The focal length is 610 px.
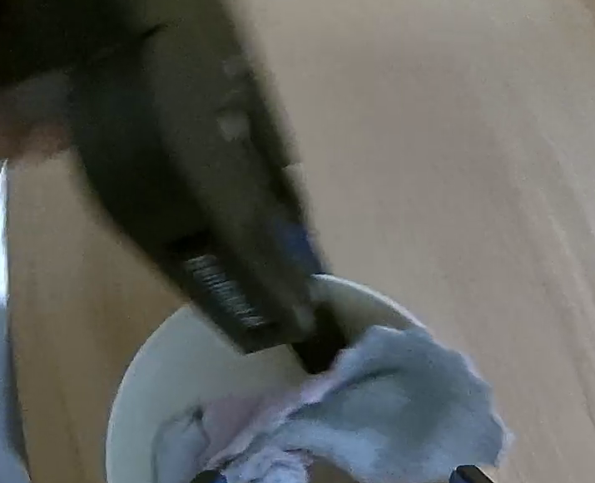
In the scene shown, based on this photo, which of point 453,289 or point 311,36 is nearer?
point 453,289

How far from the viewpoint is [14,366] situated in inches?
10.55

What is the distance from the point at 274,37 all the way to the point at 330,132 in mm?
73

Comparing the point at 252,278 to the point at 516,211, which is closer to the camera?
the point at 252,278

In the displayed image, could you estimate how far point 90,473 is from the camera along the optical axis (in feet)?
0.796

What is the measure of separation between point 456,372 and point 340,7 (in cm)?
23.7

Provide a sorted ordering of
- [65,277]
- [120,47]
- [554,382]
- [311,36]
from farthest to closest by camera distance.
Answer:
1. [311,36]
2. [65,277]
3. [554,382]
4. [120,47]

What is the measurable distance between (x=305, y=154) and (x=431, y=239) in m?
0.073

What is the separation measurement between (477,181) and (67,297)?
19.9 cm

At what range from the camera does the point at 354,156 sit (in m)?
0.299

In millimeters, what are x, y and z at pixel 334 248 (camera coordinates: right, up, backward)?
(17, -3, -279)

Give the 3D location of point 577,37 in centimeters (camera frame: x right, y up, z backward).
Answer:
(15.9, 12.5, -32.8)

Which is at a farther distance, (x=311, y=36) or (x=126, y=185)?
(x=311, y=36)

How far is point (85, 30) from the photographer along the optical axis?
103 millimetres

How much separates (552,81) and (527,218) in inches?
3.53

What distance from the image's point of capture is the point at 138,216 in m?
0.117

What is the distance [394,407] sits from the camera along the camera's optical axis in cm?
19.0

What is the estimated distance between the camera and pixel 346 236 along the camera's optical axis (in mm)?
282

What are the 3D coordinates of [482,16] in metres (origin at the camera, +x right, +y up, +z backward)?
(0.103, 0.133, -0.336)

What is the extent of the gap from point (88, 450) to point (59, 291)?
76 millimetres

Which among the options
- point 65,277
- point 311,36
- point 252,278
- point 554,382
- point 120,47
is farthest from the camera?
point 311,36

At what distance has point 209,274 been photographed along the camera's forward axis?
0.135 metres

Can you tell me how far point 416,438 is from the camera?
18.6cm
